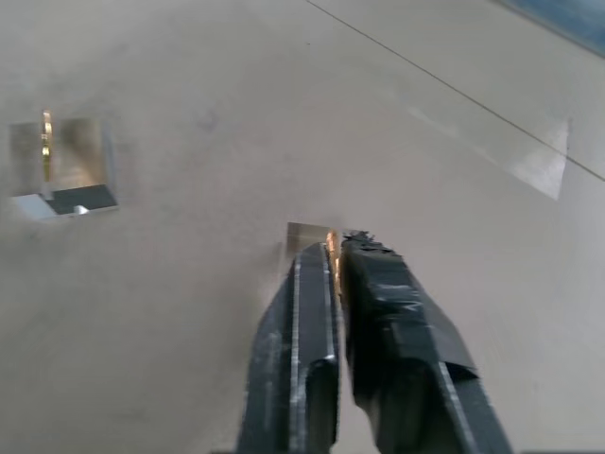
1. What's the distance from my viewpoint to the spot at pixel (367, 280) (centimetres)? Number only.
7.3
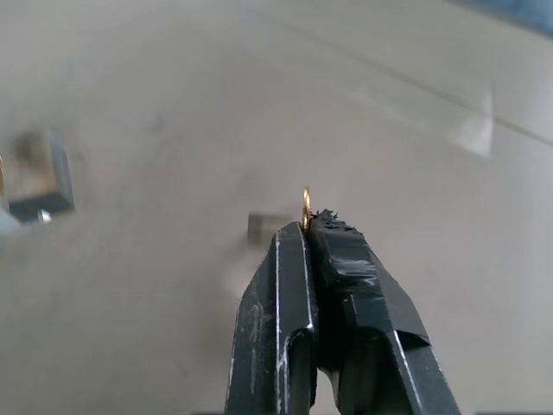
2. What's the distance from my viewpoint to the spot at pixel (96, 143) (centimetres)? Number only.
16.4
